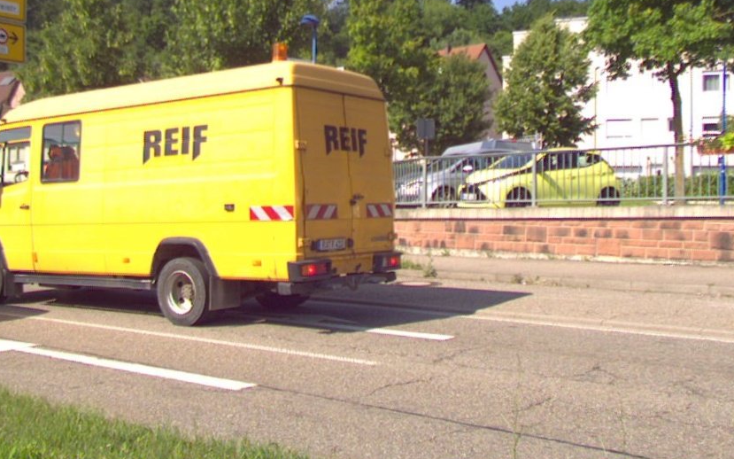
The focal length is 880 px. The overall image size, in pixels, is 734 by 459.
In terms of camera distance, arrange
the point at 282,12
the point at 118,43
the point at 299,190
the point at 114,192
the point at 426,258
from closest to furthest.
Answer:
the point at 299,190
the point at 114,192
the point at 426,258
the point at 282,12
the point at 118,43

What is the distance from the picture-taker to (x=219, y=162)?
9277mm

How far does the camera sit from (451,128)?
51993mm

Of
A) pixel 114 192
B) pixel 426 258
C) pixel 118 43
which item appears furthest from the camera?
pixel 118 43

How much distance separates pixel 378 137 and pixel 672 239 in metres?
7.08

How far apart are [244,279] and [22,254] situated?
12.1 feet

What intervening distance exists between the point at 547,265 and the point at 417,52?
41.3ft

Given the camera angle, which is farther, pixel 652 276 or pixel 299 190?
pixel 652 276

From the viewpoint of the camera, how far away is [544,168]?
16.5 meters

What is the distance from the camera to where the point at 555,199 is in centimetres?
1891

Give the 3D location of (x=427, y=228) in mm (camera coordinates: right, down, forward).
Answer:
(1156, -38, 17587)

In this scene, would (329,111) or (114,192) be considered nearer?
(329,111)

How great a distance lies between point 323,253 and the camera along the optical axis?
30.0ft

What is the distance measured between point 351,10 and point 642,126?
34.9 metres

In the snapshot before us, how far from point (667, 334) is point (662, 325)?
0.26 m

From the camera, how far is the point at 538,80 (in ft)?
133

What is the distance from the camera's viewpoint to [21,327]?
9.63 m

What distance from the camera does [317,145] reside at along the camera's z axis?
29.9 ft

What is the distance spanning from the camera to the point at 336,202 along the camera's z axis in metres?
9.31

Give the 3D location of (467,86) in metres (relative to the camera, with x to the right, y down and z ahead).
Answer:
(5.77, -8.09, 51.68)

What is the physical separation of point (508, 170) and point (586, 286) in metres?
5.98

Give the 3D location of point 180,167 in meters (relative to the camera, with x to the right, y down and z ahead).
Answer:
(-2.07, -0.67, 9.60)

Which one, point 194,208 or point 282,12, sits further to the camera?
point 282,12
